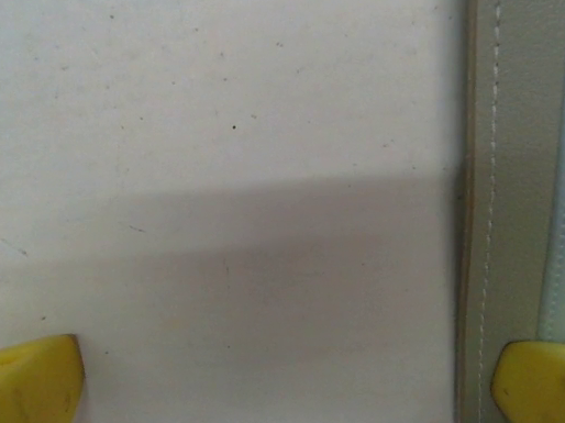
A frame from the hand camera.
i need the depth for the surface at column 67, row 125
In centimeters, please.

7.6cm.

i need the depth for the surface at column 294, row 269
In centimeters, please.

8.4cm.

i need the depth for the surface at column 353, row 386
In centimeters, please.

9.3cm.

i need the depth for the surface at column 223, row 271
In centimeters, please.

8.5cm.

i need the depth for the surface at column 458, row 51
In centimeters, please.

6.8cm.

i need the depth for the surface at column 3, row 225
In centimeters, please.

8.3cm.

